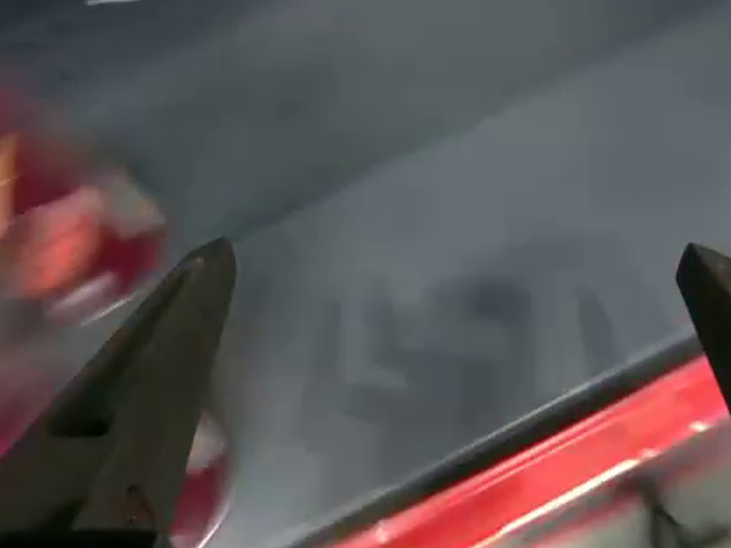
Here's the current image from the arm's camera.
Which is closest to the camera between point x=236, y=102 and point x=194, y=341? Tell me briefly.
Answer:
Of point x=236, y=102 and point x=194, y=341, the lower depth value goes to point x=194, y=341.
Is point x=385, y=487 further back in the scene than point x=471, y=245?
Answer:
no
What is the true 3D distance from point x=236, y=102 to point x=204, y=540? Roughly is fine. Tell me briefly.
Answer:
Point x=204, y=540 lies at a distance from point x=236, y=102 of about 22 centimeters.
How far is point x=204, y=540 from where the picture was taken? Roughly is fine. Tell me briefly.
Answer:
Seen from the camera, point x=204, y=540 lies at a depth of 23 centimeters.
